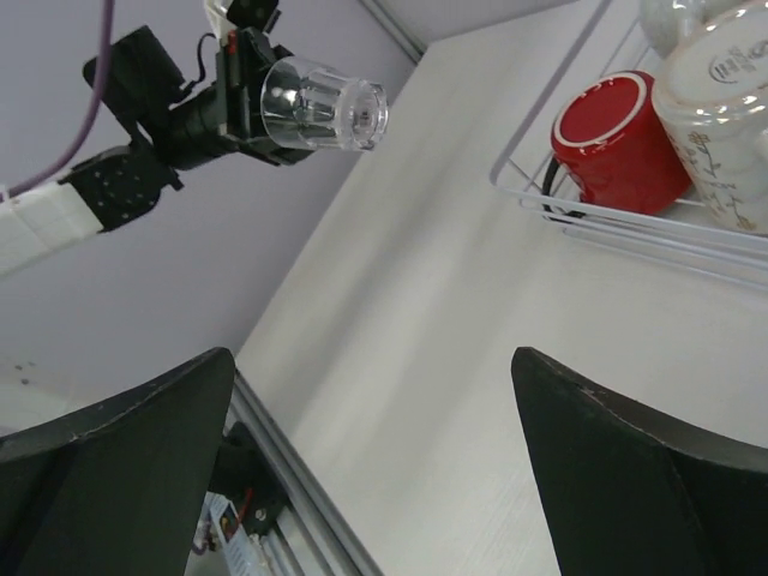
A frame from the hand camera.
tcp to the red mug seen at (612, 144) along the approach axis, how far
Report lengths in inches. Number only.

9

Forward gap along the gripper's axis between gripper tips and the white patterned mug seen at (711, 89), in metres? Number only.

0.17

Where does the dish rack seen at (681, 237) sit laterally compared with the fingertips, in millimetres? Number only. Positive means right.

244

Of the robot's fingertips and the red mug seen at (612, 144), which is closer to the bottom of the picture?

the robot's fingertips

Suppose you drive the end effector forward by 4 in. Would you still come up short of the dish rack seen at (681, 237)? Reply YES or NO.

YES

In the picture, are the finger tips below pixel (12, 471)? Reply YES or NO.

NO

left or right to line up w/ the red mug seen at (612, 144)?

right

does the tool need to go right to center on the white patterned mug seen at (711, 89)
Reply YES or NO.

YES

